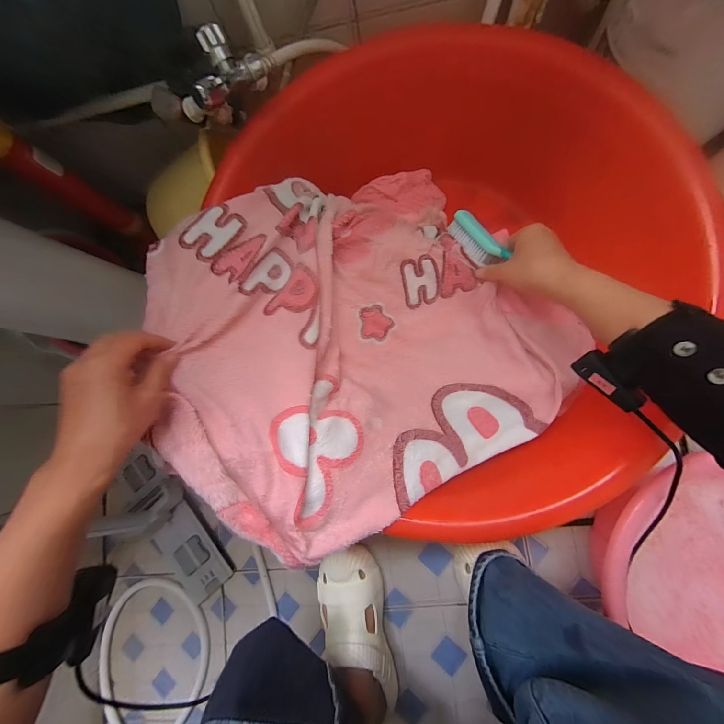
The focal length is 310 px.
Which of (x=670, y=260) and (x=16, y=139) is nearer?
(x=670, y=260)

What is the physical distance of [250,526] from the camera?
0.322 m

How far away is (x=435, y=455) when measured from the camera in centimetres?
40.5

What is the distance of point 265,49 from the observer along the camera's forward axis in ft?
1.515

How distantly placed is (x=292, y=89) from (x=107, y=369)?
0.424 meters

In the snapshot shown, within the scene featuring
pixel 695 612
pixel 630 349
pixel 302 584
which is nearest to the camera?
pixel 630 349

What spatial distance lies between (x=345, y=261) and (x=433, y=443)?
0.285 m

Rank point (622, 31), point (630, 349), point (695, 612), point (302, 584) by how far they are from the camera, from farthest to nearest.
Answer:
point (302, 584), point (695, 612), point (622, 31), point (630, 349)

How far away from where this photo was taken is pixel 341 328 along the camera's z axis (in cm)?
44.5

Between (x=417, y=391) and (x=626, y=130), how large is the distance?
0.412 metres

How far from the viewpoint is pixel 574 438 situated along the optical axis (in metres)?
0.388

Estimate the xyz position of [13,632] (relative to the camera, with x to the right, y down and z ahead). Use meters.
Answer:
(-0.254, 0.198, 0.226)

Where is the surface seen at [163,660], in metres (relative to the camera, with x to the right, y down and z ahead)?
(-0.455, 0.685, 0.709)

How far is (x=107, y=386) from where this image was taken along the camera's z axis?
27.7 cm

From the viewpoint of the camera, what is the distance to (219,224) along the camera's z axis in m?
0.401

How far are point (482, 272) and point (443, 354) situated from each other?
0.129 metres

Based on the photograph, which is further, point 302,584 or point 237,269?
point 302,584

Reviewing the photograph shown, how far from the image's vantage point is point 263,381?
379mm

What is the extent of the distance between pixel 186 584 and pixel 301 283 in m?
0.748

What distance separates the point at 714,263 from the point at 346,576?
637 millimetres

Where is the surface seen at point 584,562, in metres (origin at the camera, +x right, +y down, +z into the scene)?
(0.350, 0.315, 0.486)

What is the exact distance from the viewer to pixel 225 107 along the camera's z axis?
450 mm

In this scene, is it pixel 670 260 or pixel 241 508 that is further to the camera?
pixel 670 260
